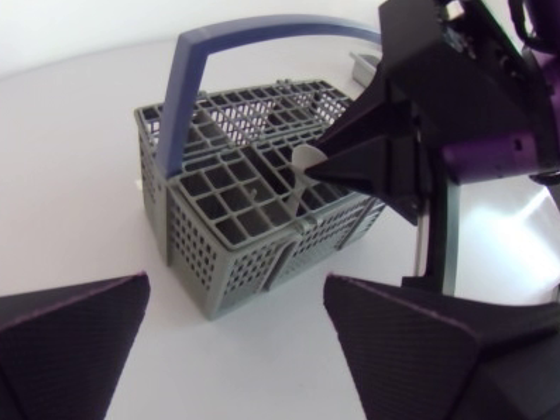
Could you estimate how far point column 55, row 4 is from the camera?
Roughly 14.5 inches
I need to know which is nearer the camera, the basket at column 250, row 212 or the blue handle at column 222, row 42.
The blue handle
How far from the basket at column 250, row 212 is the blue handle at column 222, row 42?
Roughly 3.8 inches
